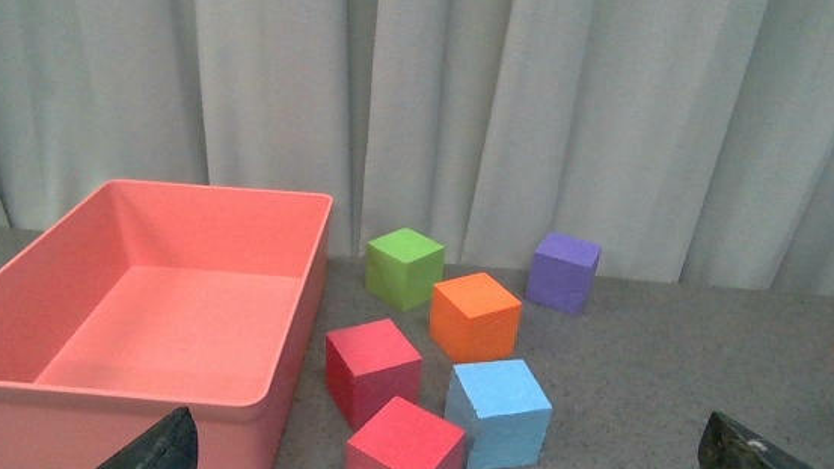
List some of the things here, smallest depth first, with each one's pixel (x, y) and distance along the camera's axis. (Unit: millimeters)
red cube: [371, 364]; 471 mm
orange cube: [472, 317]; 534 mm
green cube: [404, 264]; 615 mm
purple cube: [563, 267]; 637 mm

